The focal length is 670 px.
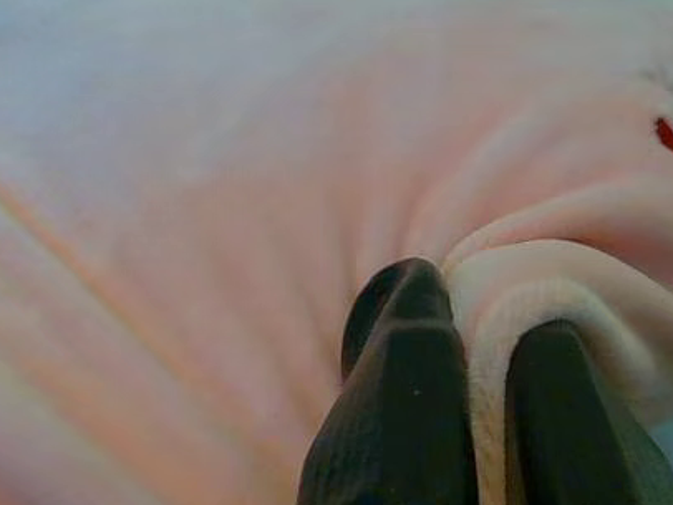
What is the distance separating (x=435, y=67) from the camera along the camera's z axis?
139 millimetres

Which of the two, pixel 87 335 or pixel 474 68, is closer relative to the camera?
pixel 87 335

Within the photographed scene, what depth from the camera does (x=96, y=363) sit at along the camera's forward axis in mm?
107

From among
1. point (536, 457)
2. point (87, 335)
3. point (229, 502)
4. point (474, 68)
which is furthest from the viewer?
point (474, 68)

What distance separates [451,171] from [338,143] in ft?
0.08

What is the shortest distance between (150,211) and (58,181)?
0.070ft

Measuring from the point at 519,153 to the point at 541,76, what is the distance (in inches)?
0.91

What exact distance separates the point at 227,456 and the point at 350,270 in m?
0.04

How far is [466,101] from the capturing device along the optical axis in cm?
13.3

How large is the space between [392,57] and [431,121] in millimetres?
19

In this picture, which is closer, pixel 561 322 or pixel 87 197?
pixel 561 322

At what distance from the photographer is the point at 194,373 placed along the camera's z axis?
0.353ft

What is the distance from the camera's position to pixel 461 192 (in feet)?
0.40

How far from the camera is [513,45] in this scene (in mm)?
142

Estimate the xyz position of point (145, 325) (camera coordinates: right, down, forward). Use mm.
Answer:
(-31, 12, 114)

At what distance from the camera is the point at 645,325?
0.324ft

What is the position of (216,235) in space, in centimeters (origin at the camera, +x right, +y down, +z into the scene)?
(-2.1, -0.3, 12.3)

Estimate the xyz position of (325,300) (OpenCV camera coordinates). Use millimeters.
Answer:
(-1, 8, 114)

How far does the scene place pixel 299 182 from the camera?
0.13m

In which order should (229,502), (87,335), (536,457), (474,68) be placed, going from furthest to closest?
(474,68), (87,335), (229,502), (536,457)

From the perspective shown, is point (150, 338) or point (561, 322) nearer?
point (561, 322)

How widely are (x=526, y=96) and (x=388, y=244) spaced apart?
0.150ft

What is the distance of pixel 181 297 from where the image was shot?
0.12 meters
